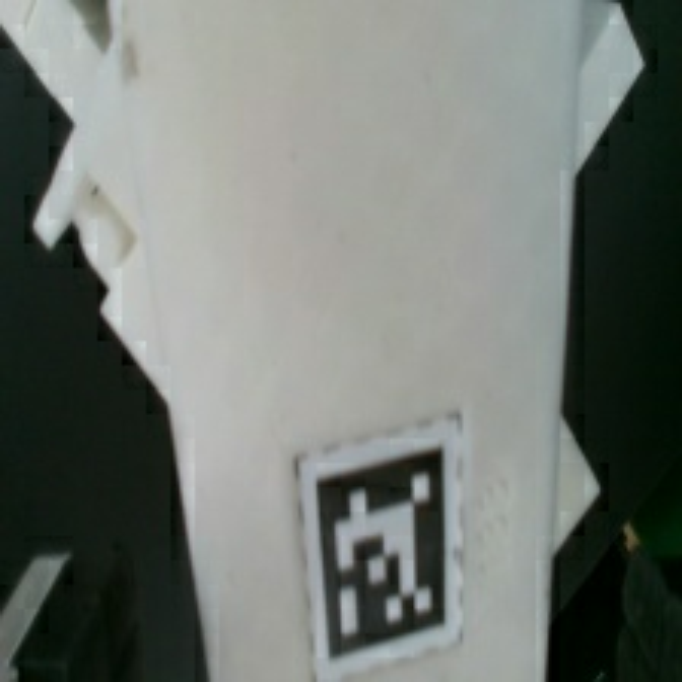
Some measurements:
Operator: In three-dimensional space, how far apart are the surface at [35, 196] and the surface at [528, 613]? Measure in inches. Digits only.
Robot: 9
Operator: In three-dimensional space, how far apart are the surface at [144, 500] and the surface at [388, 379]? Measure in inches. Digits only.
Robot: 9
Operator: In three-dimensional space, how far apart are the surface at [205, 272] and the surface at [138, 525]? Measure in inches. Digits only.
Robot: 9
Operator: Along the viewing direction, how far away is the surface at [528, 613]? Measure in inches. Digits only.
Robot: 3
